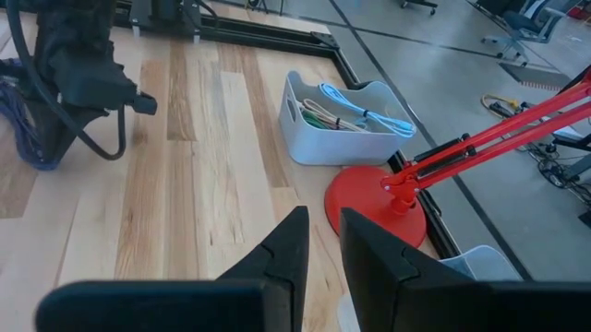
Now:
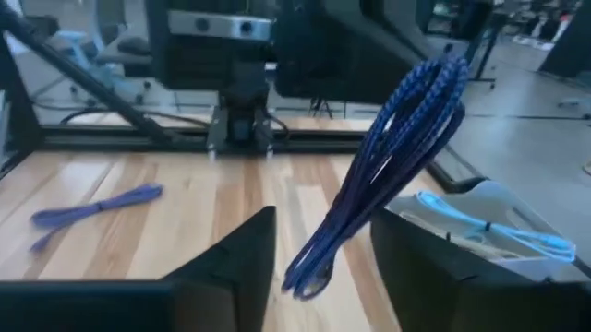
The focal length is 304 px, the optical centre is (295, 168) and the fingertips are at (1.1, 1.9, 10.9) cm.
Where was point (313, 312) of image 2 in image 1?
[224, 162]
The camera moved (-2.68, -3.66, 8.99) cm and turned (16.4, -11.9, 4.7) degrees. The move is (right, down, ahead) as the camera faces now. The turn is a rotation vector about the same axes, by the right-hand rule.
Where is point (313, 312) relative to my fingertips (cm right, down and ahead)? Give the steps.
Same point in image 1: (224, 162)
Lens distortion: small
Corrected for the turn = (224, 162) rotated by (-16.4, 11.9, -4.7) degrees = (291, 254)
Parallax in y = 254 − 312 = -58 px
Pixels from centre = 254 − 168 = 86 px
Depth = (focal length × move down − pixels from centre × move ahead) / parallax = (304 × (-3.66) − 86 × 8.99) / (-58) = (-1112.64 − 773.14) / (-58) = -1885.78 / (-58) = 32.5 cm
Right of the camera ≈ 1.9 cm
Down from the camera ≈ 15.5 cm
Offset = (right, down, depth) − fingertips = (1.9, 15.5, 32.5) − (1.1, 1.9, 10.9) = (0.8, 13.6, 21.6) cm
Would closing now pinch that exact spot? no
